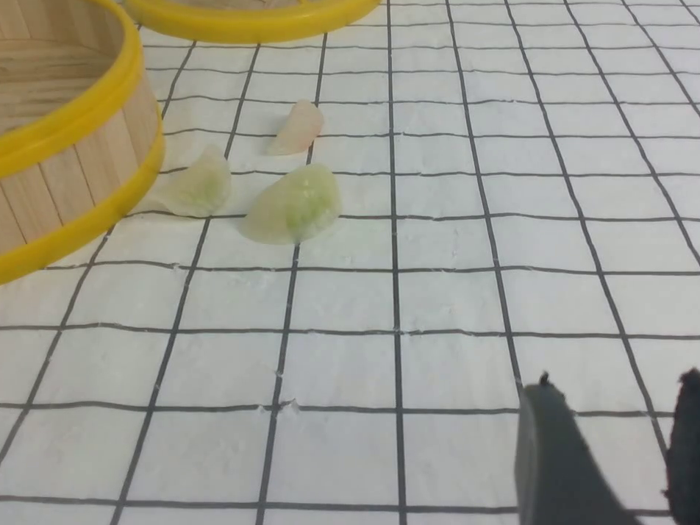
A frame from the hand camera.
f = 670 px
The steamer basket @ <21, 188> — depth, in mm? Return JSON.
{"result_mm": 297}
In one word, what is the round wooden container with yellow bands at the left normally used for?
Steaming
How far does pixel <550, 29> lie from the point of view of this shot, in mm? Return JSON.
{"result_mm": 513}
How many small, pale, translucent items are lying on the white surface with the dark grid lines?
Three items
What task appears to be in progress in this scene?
A gripper appears to be handling small dumpling-like items beside round containers.
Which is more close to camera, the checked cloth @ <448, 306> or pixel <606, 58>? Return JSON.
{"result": "checked cloth @ <448, 306>"}
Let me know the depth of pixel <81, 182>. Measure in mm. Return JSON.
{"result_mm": 322}
